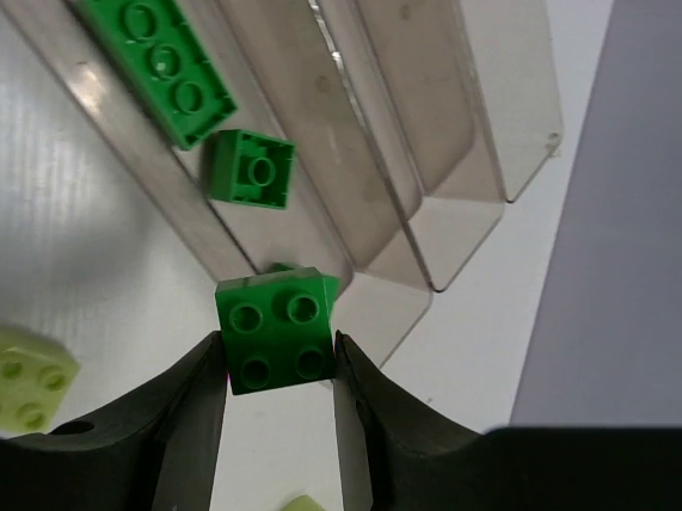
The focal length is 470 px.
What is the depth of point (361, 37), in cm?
26.0
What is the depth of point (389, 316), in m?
0.263
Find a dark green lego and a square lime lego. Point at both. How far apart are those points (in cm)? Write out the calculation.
Dark green lego: at (147, 36), depth ≈ 18.1 cm
Square lime lego: at (19, 379), depth ≈ 17.2 cm
Offset in the image plane ≈ 14.0 cm
Depth offset = 18.1 - 17.2 = 0.9 cm
Distance = sqrt(offset in the image plane^2 + depth offset^2) = sqrt(14.0^2 + 0.9^2) = 14.0 cm
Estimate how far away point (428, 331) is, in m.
0.371
